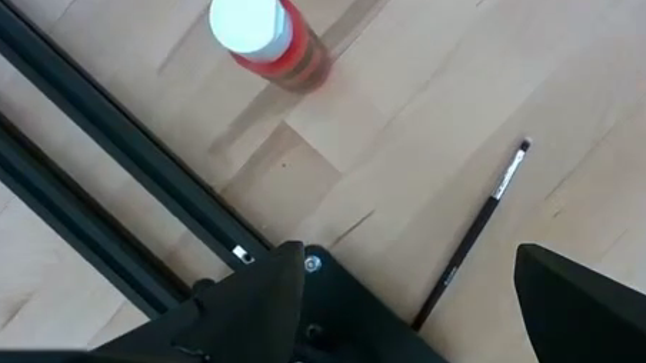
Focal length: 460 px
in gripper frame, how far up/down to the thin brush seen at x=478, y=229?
6.0 centimeters down
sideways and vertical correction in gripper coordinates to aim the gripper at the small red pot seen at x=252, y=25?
5.2 centimeters to the left, 5.2 centimeters up
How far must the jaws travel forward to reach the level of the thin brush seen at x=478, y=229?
roughly 14.3 centimeters
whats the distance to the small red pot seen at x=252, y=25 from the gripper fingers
roughly 10.9 centimeters
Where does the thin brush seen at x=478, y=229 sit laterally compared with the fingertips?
5.3 centimeters to the right
